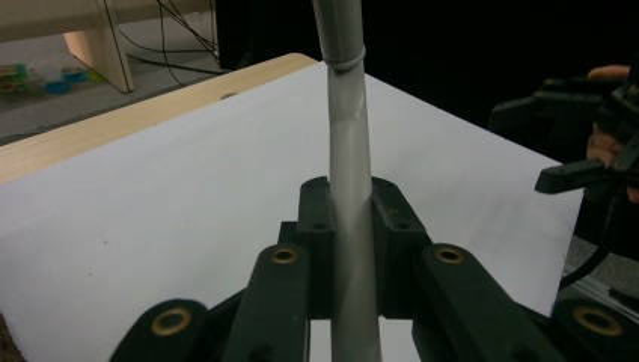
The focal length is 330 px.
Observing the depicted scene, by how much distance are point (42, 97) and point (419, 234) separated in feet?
6.589

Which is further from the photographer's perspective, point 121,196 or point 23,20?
point 23,20

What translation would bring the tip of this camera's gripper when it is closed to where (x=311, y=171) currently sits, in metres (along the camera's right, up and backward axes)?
(-0.020, 0.020, -0.309)

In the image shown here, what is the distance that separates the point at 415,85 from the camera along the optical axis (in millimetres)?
1081

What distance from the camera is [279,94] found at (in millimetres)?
551

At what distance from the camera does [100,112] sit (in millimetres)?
1525

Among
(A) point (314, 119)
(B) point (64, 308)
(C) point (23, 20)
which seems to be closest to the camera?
(B) point (64, 308)

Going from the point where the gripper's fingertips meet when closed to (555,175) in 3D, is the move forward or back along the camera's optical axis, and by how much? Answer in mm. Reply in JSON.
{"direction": "forward", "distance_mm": 118}

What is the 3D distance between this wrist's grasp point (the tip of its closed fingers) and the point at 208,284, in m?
0.225

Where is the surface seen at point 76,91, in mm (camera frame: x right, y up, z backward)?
(-1208, 445, -1607)

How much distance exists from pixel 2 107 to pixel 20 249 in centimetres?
165.2

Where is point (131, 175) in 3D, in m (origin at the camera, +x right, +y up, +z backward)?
(-0.214, 0.006, -0.371)

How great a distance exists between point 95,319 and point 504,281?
38.2 cm

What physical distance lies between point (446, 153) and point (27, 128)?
5.463ft

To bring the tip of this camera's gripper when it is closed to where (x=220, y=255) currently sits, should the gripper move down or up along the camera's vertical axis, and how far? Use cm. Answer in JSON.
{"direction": "down", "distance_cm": 6.4}

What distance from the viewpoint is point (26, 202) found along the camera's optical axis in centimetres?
32.4

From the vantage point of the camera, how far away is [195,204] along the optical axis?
0.355 meters

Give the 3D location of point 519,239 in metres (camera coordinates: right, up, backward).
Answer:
(0.241, -0.070, -0.391)

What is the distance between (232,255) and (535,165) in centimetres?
47.8

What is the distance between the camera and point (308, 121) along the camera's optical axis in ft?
1.654

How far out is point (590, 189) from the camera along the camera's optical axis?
0.298 meters

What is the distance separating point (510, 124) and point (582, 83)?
6.4 centimetres

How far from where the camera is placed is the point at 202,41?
6.383 feet

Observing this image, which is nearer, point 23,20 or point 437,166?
point 437,166

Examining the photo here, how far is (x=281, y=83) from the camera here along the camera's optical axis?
0.581 m

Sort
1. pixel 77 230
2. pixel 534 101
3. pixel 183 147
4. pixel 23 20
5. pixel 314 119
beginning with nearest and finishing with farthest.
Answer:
1. pixel 534 101
2. pixel 77 230
3. pixel 183 147
4. pixel 314 119
5. pixel 23 20

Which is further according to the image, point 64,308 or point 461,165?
point 461,165
